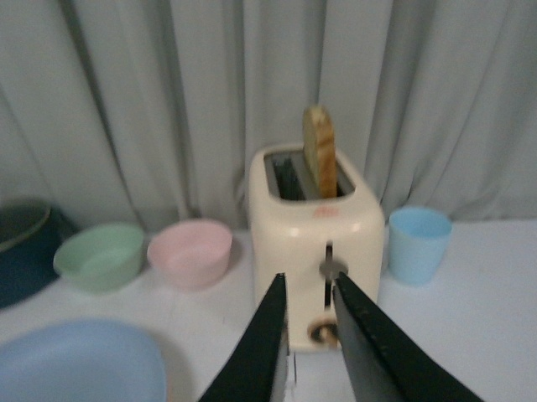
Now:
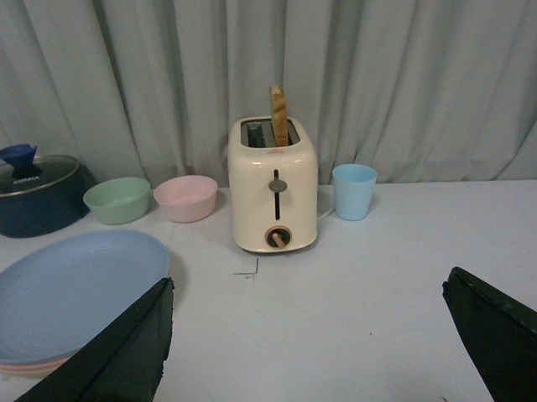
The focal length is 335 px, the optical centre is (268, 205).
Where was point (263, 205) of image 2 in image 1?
[308, 291]
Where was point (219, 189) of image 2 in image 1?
[233, 237]
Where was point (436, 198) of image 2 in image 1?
[520, 246]
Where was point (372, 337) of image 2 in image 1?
out of view
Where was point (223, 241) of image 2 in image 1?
[243, 323]
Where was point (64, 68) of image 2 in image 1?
[21, 87]
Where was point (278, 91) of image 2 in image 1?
[321, 118]
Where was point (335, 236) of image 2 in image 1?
[398, 313]
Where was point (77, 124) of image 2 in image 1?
[46, 159]
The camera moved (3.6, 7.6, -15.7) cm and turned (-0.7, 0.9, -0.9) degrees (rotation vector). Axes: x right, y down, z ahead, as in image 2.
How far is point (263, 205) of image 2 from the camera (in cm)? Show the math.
Match in image 1: (308, 291)
Lens distortion: small
Without the rotation = (308, 291) rotated by (0.7, -0.9, 0.9) degrees = (301, 287)
Parallax in y = 287 - 205 = 82 px
Pixels from centre = 287 - 205 = 82 px
Depth = (focal length · move down - pixels from centre · move ahead) / parallax = (335 · 7.6 - 82 · (-15.7)) / 82 = (2546 - (-1287.4)) / 82 = 3833.4 / 82 = 46.7 cm
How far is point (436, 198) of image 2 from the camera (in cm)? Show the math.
Match in image 1: (520, 246)
Lens distortion: small
Without the rotation = (520, 246) rotated by (0.7, -0.9, 0.9) degrees = (511, 245)
Parallax in x = 511 - 436 = 75 px
Pixels from centre = 511 - 268 = 243 px
Depth = (focal length · move right - pixels from centre · move ahead) / parallax = (335 · 3.6 - 243 · (-15.7)) / 75 = (1206 - (-3815.1)) / 75 = 5021.1 / 75 = 66.9 cm
